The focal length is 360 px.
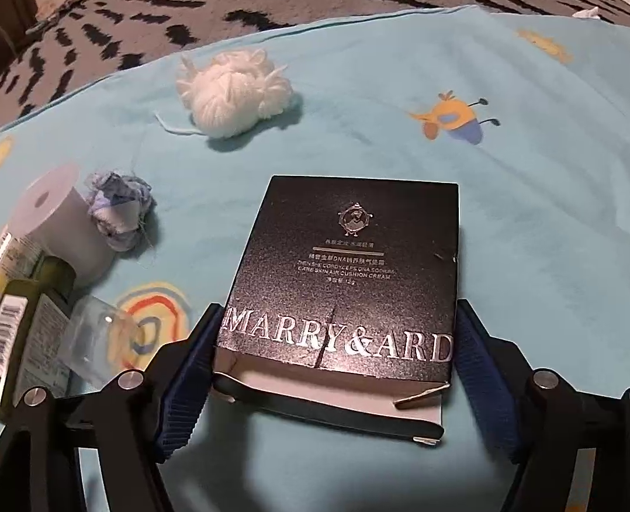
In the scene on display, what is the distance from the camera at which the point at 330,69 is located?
220 mm

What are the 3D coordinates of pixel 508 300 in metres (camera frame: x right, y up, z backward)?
(0.067, -0.017, -0.112)

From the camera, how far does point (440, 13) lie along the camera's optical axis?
26.9 centimetres

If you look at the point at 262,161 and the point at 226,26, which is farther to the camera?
the point at 226,26

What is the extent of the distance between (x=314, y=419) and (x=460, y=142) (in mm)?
139

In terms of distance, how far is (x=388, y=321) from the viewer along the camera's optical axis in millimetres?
97

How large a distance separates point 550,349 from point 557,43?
11.64 inches

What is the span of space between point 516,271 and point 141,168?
0.664 ft

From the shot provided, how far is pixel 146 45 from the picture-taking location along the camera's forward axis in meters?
0.348

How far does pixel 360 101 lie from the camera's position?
0.190 metres

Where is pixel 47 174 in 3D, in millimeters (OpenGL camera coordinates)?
(-140, 38, -146)

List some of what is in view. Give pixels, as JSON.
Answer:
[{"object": "green bottle", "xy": [14, 342]}]

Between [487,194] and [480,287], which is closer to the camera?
[480,287]

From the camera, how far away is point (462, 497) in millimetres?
81

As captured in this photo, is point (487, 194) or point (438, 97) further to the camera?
point (438, 97)

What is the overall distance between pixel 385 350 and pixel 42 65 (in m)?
0.781

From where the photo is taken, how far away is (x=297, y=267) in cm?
11.2

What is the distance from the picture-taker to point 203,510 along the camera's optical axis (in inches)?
3.59
